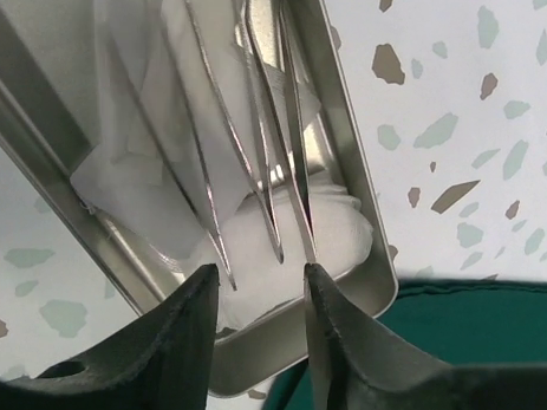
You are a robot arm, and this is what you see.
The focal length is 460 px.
depth from camera for the metal tray at (339, 121)
[centimeters] Round it. Leave out the unit. Answer: 16
Work out how far the spot at (506, 26) is from the spot at (488, 236). [centimeters] Round it. Leave out the unit. Answer: 11
Kindly provide the distance between the spot at (18, 298) and the metal tray at (339, 121). [centimeters] Round it. Leave out the unit. Answer: 13
Tell me how far into the scene the spot at (402, 279) sits, measured from the camera. [centimeters] Round it. Leave out the unit. Answer: 23
I'd like to know which is nearer the camera: the spot at (488, 236) or the spot at (18, 298). Answer: spot at (18, 298)
From the camera, how far is the spot at (181, 278), in centimeters? Round it. Leave out the unit. Answer: 18
What is the direct line distance between the spot at (181, 278) and the spot at (402, 279), in centimeters? Round it. Leave out the unit. Answer: 11
How much farther off is the spot at (222, 226) than the spot at (340, 395), in centimeters? Round it. Leave out the unit. Answer: 10
